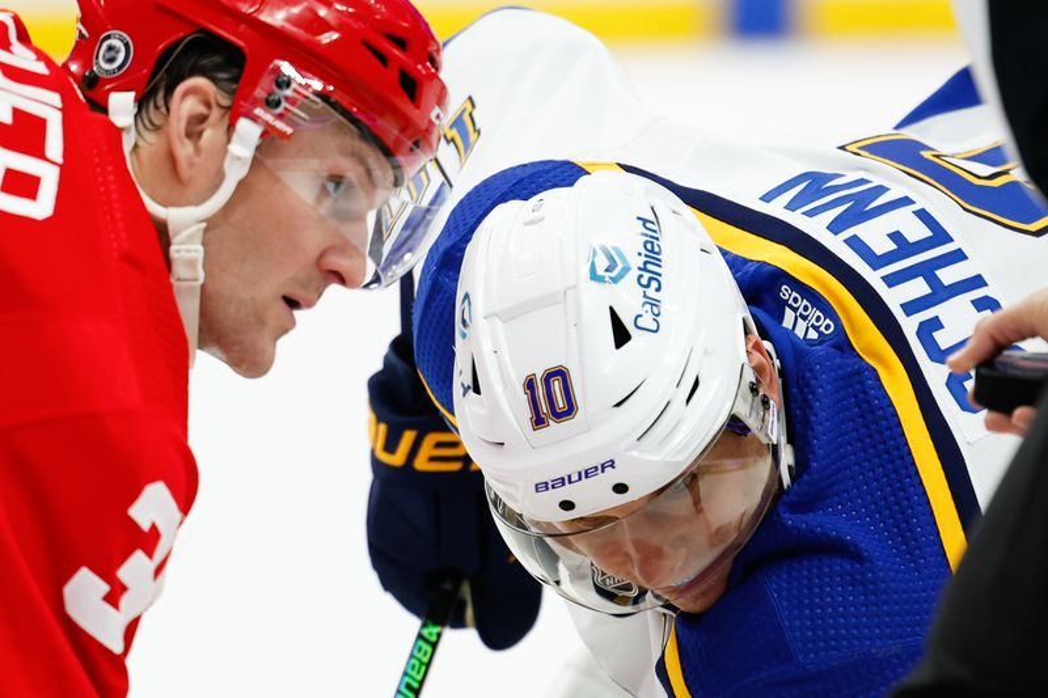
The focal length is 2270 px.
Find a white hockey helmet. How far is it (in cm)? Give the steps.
Pixel: (600, 368)
Edges: (596, 608), (604, 172)
Size in pixels = sqrt((604 - 596)^2 + (608 - 172)^2) = 436 px
Physical size ≈ 28.3 cm
Depth = focal length * physical size / size in pixels = 2270 * 28.3 / 436 = 147.3 cm
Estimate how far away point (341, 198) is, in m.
1.65
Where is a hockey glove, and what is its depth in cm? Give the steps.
Pixel: (438, 511)
Edges: (375, 375), (495, 647)
Size in pixels = sqrt((495 - 375)^2 + (647 - 375)^2) = 297 px
Physical size ≈ 25.3 cm
Depth = focal length * physical size / size in pixels = 2270 * 25.3 / 297 = 193.4 cm
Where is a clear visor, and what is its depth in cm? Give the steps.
Pixel: (656, 532)
Edges: (539, 579), (777, 485)
Size in pixels = sqrt((777 - 539)^2 + (579 - 485)^2) = 256 px
Physical size ≈ 17.1 cm
Depth = focal length * physical size / size in pixels = 2270 * 17.1 / 256 = 151.6 cm
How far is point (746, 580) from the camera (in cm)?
152.7
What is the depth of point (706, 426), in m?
1.47
